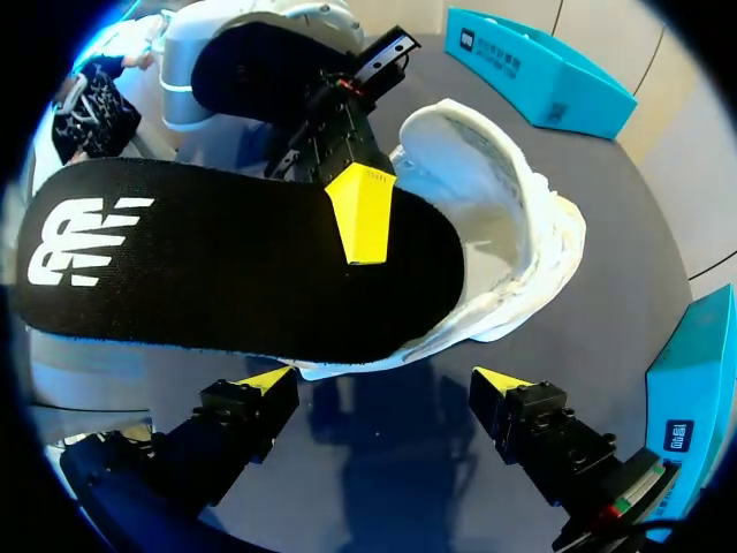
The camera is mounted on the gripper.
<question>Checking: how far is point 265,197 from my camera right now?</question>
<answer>around 2.8 inches</answer>
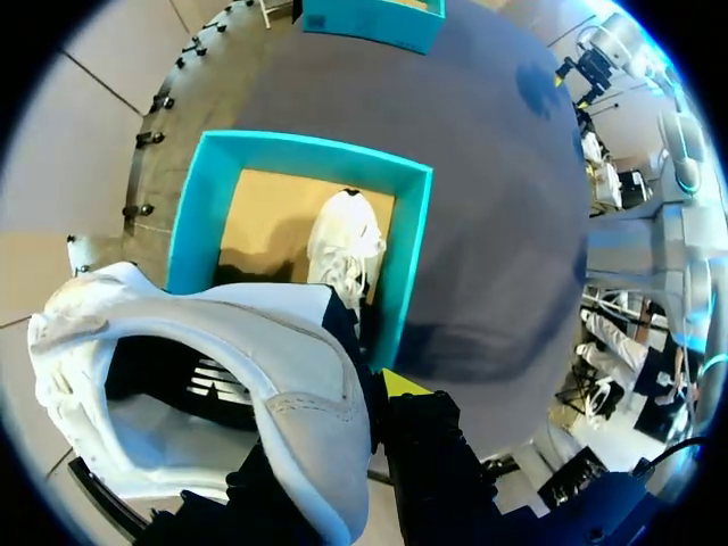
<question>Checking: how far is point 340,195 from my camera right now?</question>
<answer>around 12.9 inches</answer>
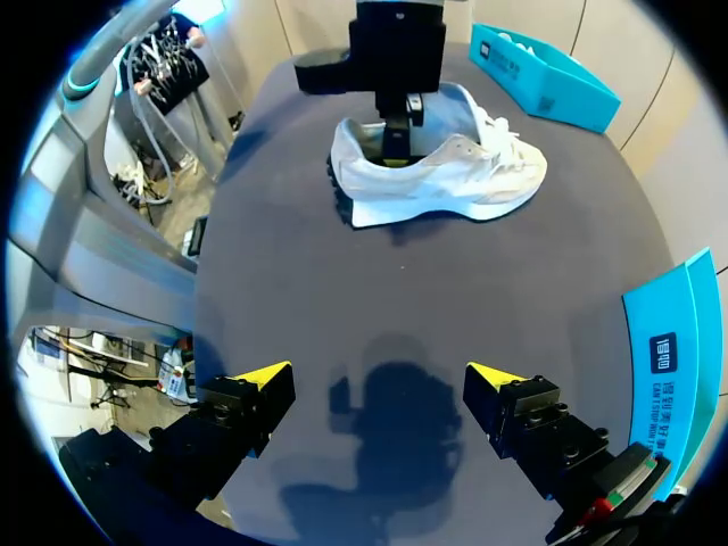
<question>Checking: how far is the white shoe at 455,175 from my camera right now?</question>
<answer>around 8.6 inches</answer>
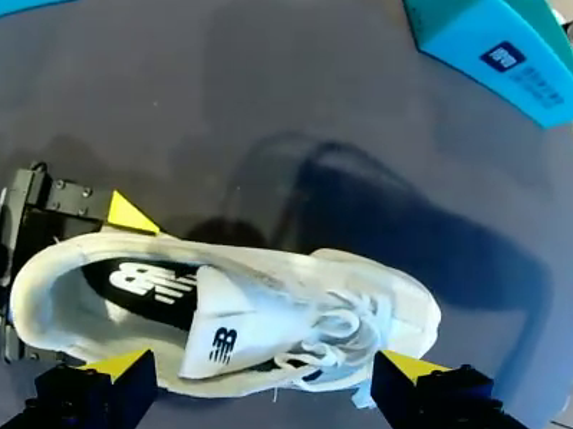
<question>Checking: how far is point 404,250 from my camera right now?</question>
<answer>around 10.8 inches</answer>
